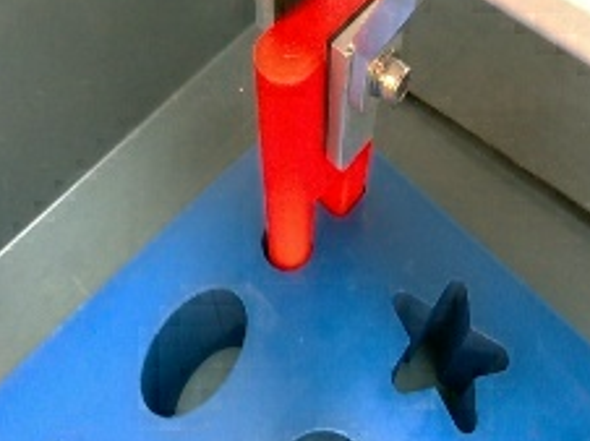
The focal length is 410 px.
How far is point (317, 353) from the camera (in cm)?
15.5
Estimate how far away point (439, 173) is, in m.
0.258
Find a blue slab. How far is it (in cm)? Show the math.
Position in the image: (311, 379)
Edges: (45, 343), (586, 343)
Apparent size = 586 - 45 = 541 px
Physical size ≈ 20.9 cm
Distance = focal length × physical size / apparent size = 410 × 20.9 / 541 = 15.8 cm
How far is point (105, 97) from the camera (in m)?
0.258
